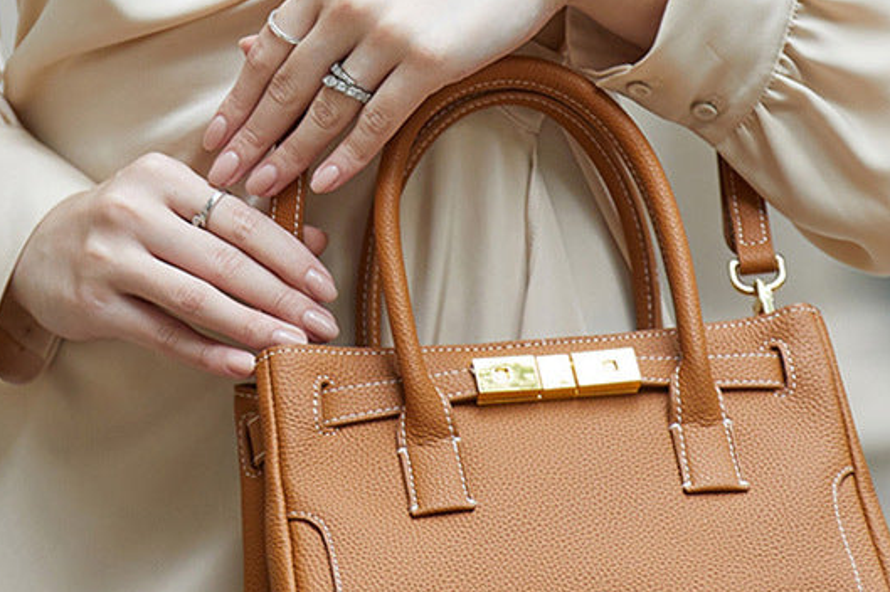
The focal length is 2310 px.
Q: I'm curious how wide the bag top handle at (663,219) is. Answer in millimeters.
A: around 117 mm
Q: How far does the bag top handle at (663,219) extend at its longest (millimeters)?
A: around 180 mm
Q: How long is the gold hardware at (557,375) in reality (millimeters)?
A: around 62 mm
